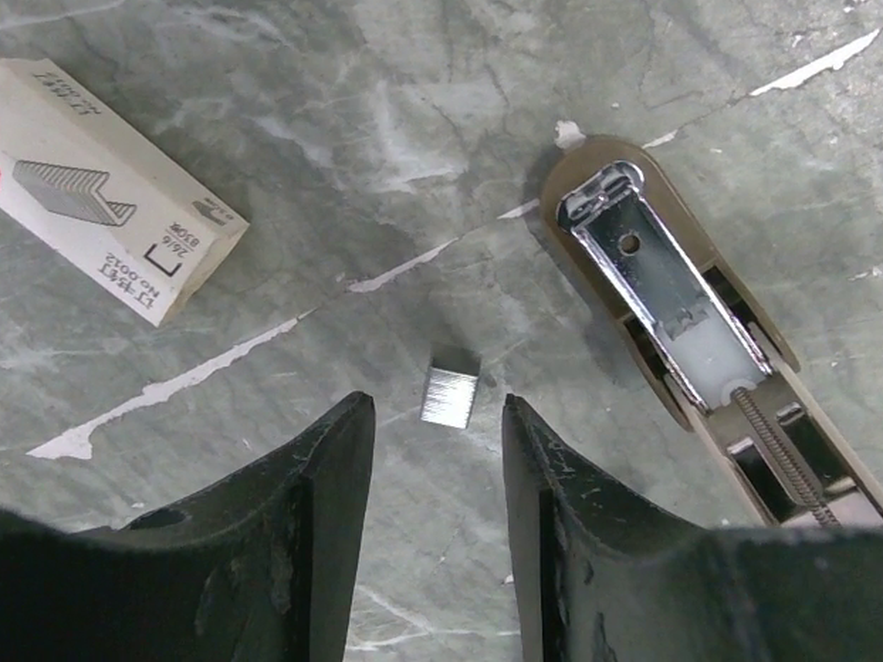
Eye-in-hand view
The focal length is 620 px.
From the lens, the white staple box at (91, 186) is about 0.123 metres away.
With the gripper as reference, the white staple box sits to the left.
